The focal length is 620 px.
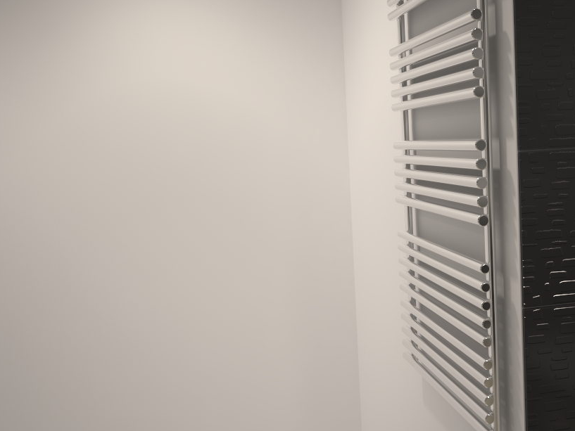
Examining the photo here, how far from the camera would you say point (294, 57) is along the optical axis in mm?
2173

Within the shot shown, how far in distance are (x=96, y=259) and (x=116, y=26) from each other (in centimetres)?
79

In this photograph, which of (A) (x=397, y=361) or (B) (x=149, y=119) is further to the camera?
(B) (x=149, y=119)

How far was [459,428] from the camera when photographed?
144 cm

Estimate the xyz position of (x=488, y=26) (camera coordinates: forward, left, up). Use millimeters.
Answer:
(1133, -375, 352)

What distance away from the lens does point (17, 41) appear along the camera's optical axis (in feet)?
6.67

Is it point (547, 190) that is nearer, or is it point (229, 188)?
point (547, 190)

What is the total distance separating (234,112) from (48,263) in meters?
0.81

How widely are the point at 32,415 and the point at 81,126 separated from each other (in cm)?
99

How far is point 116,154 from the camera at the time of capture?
2120 mm

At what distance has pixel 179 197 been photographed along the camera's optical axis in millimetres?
2168

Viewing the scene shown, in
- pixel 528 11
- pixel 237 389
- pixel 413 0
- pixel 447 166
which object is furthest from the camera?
pixel 237 389

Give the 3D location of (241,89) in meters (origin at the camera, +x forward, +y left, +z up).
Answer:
(2.16, 0.16, 0.44)

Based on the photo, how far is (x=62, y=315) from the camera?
2155mm

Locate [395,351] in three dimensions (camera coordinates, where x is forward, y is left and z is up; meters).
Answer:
(1.87, -0.32, -0.40)

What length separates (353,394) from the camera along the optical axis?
2346 mm

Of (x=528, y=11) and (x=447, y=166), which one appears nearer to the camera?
(x=528, y=11)

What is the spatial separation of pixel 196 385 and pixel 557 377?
4.65ft

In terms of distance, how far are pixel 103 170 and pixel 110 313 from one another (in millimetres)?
492

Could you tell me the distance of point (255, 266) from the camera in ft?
7.34

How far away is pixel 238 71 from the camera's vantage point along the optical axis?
7.06ft

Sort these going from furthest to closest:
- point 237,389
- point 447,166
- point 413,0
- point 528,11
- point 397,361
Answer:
point 237,389 → point 397,361 → point 413,0 → point 447,166 → point 528,11

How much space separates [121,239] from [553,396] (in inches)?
58.4
